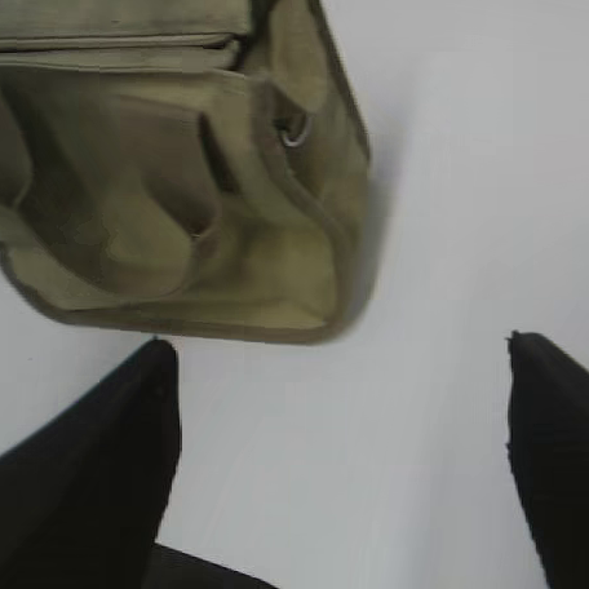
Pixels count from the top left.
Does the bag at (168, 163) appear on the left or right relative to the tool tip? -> Left
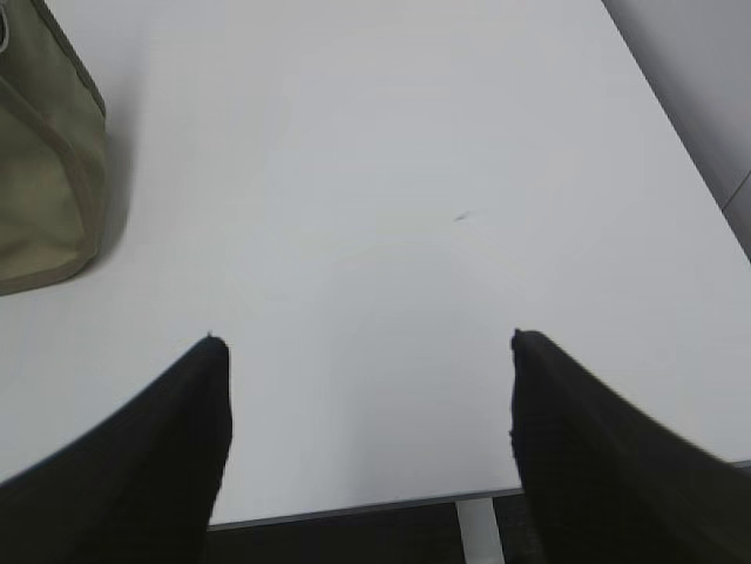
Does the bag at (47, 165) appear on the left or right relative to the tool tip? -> Left
